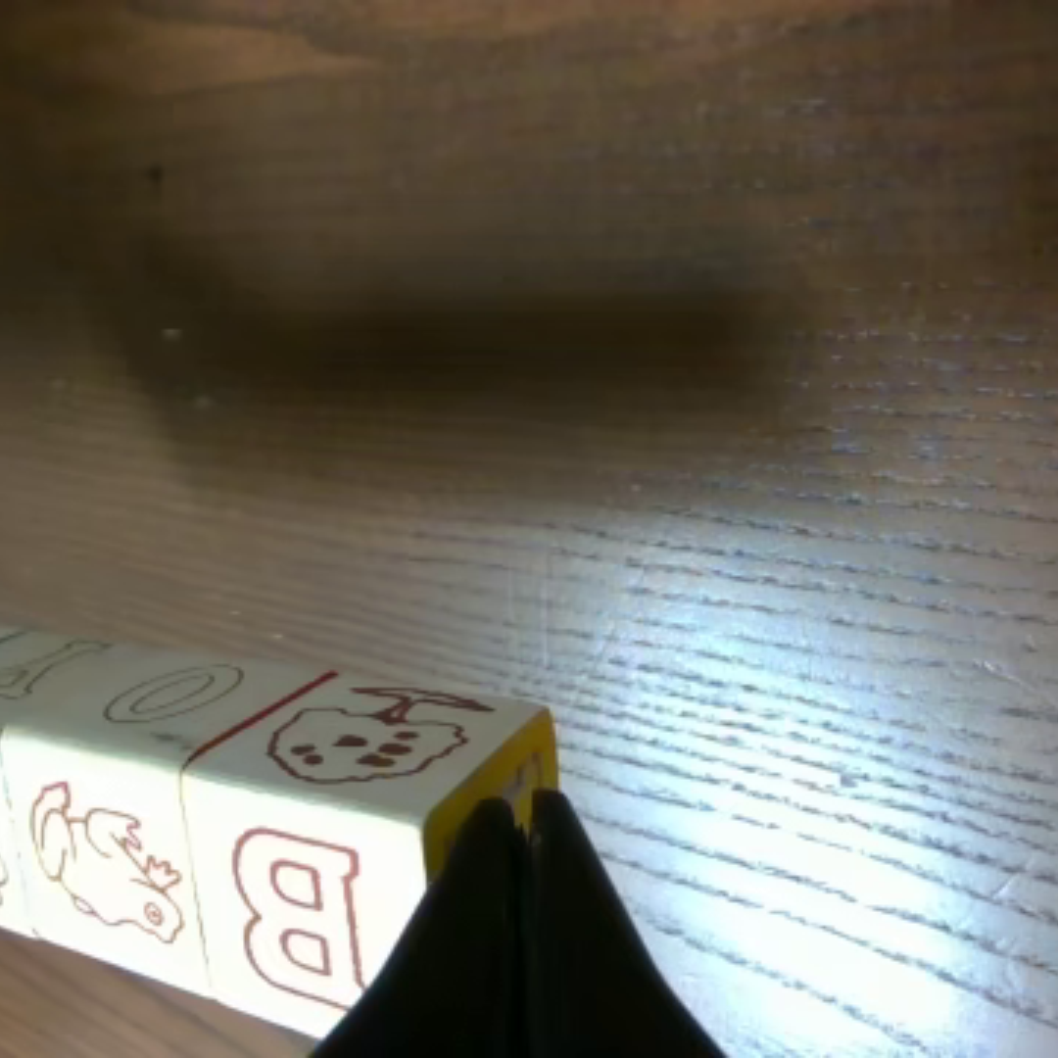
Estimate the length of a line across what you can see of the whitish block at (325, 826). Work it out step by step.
Actual span: about 3.9 cm
Edges: (210, 949), (449, 694)
Span in pixels = sqrt((449 - 210)^2 + (949 - 694)^2) = 349 px
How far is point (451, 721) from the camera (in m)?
0.11
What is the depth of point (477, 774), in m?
0.10
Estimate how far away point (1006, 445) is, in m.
0.15
